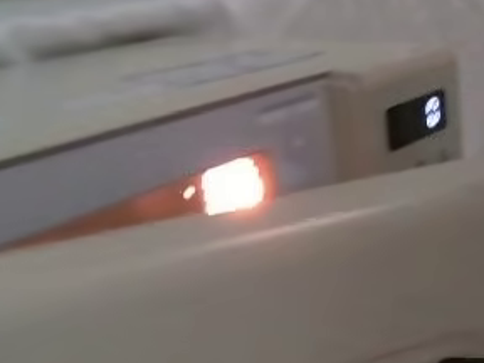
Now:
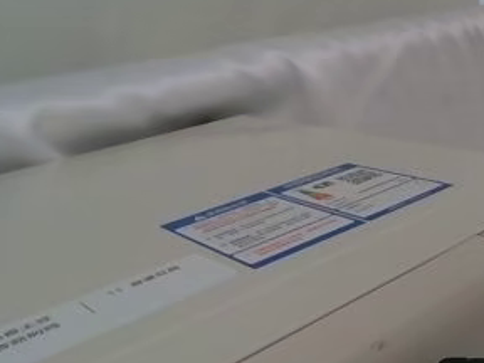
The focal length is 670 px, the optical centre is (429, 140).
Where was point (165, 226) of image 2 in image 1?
[126, 80]
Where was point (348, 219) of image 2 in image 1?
[251, 70]
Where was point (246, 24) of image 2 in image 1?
out of view
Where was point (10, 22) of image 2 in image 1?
out of view
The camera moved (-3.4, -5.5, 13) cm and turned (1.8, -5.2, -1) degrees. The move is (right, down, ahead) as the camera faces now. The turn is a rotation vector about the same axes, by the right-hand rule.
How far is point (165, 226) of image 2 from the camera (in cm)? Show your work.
Same point in image 1: (126, 80)
Lens distortion: small
With the camera's turn undone = (126, 80) rotated by (-1.8, 5.2, 1) degrees = (198, 98)
Disparity in y = 98 - 226 = -128 px
Pixels from centre = 98 - 140 = -42 px
Depth = (focal length × move down - pixels from centre × move ahead) / disparity = (670 × (-5.5) - (-42) × 13) / (-128) = (-3685 - (-546)) / (-128) = -3139 / (-128) = 24.5 cm
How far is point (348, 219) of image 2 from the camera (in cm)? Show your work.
Same point in image 1: (251, 70)
Lens distortion: small
With the camera's turn undone = (251, 70) rotated by (-1.8, 5.2, 1) degrees = (316, 90)
Disparity in y = 90 - 219 = -129 px
Pixels from centre = 90 - 140 = -50 px
Depth = (focal length × move down - pixels from centre × move ahead) / disparity = (670 × (-5.5) - (-50) × 13) / (-129) = (-3685 - (-650)) / (-129) = -3035 / (-129) = 23.5 cm
